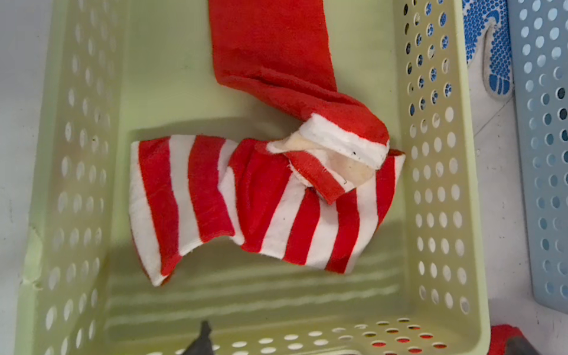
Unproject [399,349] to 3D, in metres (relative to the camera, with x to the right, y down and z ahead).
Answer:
(0.064, 0.087, 0.218)

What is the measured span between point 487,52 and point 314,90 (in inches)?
6.83

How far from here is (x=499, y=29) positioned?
31.0 cm

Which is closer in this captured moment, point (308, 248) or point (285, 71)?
point (308, 248)

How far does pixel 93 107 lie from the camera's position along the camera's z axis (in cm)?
22.9

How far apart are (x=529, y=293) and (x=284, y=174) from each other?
220 mm

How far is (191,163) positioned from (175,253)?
0.049 metres

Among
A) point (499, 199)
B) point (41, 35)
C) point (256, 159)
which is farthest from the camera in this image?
point (499, 199)

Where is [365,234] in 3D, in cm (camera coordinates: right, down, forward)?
(5.5, 3.5, 26.3)

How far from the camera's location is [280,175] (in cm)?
25.8

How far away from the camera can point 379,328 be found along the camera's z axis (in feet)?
0.834

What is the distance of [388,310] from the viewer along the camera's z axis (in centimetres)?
27.7

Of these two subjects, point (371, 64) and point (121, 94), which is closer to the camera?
point (121, 94)

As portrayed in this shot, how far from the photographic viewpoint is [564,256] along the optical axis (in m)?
0.258

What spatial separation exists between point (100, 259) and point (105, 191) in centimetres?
3.5

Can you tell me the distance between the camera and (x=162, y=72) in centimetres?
27.7

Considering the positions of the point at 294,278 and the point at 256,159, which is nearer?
the point at 256,159

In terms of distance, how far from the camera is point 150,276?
237mm

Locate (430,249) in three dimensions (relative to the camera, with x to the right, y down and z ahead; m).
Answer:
(0.098, 0.044, 0.254)

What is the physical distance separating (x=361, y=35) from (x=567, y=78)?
15.6 cm

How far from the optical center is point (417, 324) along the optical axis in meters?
0.253

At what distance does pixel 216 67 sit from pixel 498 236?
246mm

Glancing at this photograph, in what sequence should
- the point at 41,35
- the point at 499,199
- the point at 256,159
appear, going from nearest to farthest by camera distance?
1. the point at 256,159
2. the point at 41,35
3. the point at 499,199
